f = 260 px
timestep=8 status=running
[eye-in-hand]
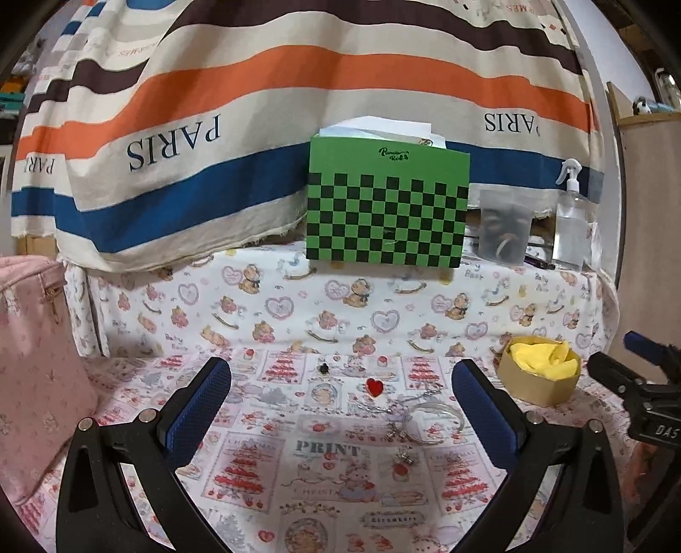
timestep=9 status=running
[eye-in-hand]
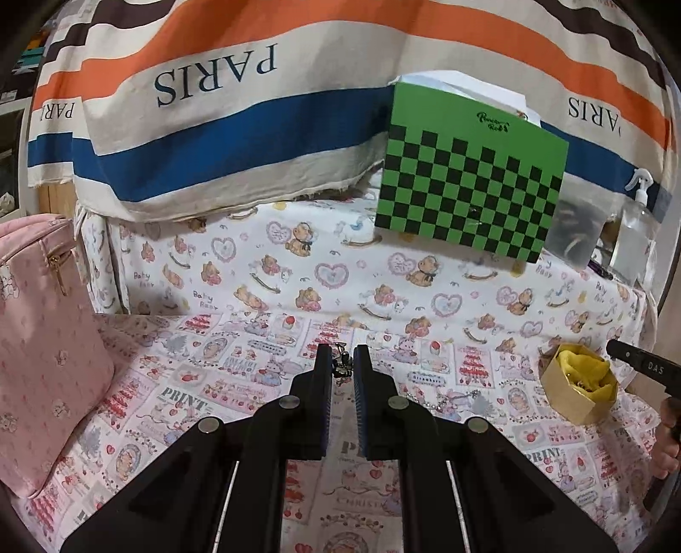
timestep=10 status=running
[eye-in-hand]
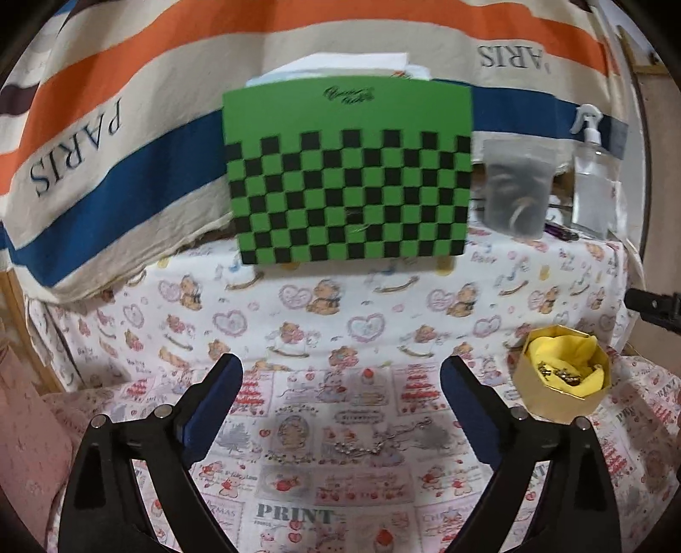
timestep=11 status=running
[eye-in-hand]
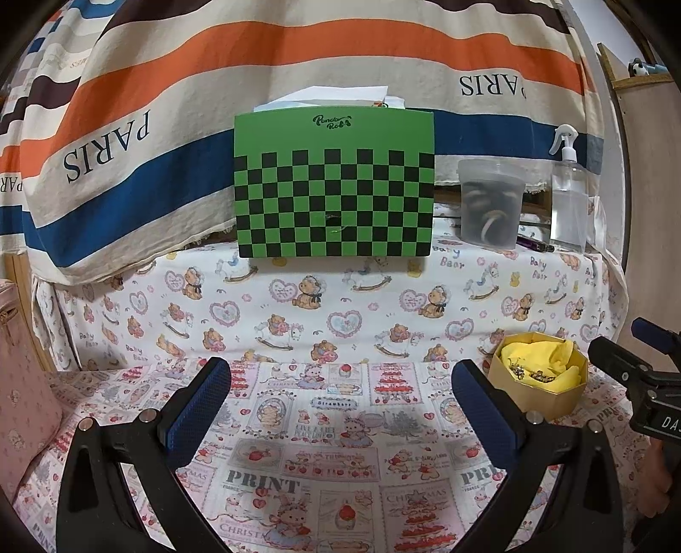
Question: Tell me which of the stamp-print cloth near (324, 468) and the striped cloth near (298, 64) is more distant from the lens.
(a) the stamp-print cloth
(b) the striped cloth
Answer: b

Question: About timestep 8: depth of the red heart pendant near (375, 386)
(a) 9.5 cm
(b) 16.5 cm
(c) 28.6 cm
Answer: c

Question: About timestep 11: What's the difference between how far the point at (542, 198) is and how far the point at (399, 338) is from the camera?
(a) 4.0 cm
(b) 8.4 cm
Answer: b

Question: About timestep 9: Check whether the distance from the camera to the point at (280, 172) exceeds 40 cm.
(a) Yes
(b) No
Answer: b

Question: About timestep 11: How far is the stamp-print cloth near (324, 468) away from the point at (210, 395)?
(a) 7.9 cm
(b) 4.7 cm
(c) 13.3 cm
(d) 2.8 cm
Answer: c

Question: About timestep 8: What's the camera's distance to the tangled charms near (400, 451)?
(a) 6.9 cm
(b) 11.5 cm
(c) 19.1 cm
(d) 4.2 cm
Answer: c

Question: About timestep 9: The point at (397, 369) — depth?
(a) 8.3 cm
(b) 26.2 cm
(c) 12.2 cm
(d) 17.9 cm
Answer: b

